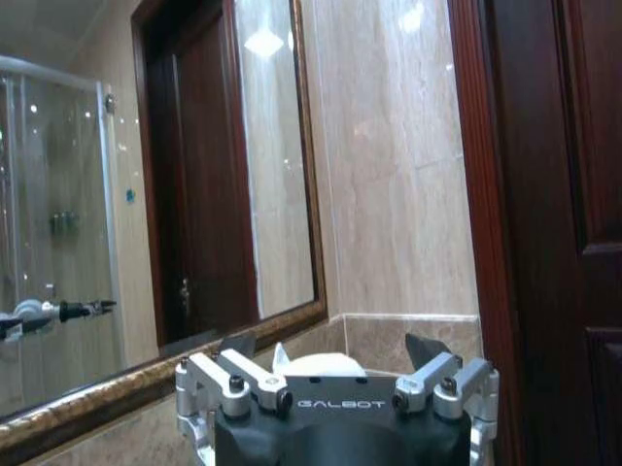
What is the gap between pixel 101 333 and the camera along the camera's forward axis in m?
1.86

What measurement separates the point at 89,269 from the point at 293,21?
168.5 centimetres

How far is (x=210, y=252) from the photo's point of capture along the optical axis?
1.43 m

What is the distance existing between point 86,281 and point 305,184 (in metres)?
1.65

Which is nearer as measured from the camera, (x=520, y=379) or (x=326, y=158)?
(x=520, y=379)

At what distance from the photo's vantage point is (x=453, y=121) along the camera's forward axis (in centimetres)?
76.1

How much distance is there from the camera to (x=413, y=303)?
2.683 feet

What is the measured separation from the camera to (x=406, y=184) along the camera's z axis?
829mm

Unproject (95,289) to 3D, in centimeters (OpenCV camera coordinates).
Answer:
(-128.4, 24.2, 185.0)

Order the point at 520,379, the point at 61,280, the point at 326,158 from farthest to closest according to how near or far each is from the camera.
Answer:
the point at 61,280, the point at 326,158, the point at 520,379

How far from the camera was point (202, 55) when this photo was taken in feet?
4.73

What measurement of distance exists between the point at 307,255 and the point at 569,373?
700mm

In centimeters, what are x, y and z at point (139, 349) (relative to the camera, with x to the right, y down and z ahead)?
(-93.6, 46.2, 168.7)

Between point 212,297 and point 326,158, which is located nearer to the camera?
point 326,158

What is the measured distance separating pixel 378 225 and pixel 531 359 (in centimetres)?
43.6

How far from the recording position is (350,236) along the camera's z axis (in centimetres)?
93.3

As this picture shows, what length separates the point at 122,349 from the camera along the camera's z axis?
1798 mm

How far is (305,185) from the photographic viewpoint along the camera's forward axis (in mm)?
858

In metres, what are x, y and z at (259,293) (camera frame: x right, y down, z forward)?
(-0.196, 0.158, 1.144)

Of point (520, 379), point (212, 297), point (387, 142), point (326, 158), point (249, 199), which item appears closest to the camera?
point (520, 379)

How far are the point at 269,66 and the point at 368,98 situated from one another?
16.06 inches

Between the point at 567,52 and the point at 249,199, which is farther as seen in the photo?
the point at 249,199

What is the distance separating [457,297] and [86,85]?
7.076ft
